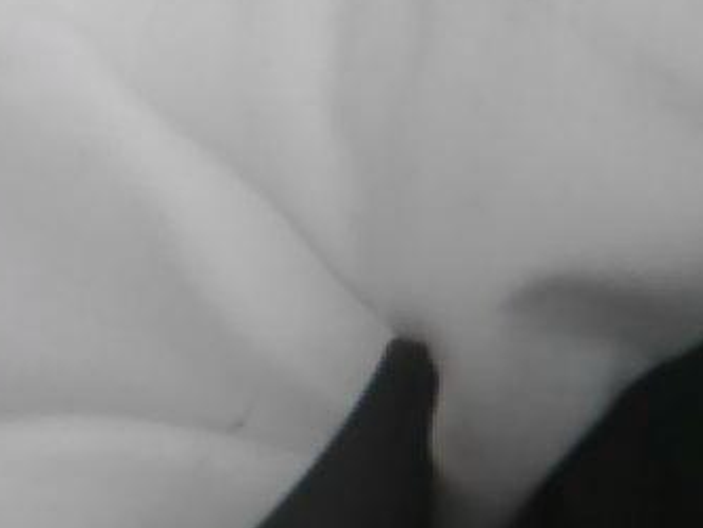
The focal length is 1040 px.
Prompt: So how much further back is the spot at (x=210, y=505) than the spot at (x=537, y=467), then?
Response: ~4.4 centimetres.

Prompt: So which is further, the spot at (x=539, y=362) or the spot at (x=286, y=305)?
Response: The spot at (x=286, y=305).

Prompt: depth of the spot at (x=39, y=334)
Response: ~15.4 centimetres.

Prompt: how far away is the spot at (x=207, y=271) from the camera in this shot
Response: ~14.2 centimetres.

